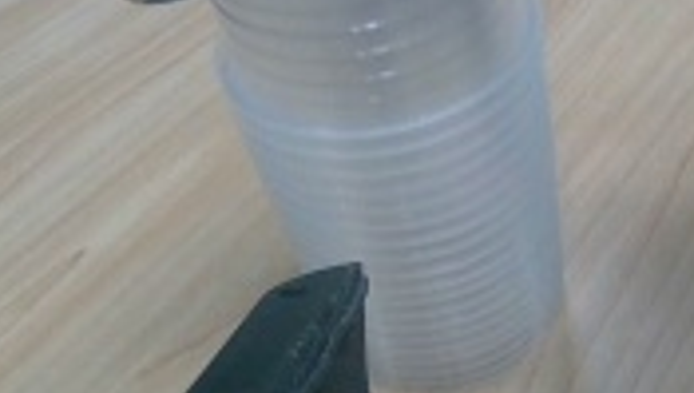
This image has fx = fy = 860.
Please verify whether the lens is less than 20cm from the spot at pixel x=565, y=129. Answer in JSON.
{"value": false}
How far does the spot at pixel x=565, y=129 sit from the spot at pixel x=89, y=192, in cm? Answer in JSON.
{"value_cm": 17.0}
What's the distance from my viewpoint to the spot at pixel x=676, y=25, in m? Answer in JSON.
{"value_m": 0.327}
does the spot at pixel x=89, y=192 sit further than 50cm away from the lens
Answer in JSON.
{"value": false}
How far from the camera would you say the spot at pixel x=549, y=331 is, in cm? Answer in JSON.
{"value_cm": 23.4}
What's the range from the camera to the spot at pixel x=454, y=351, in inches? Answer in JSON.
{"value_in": 8.5}
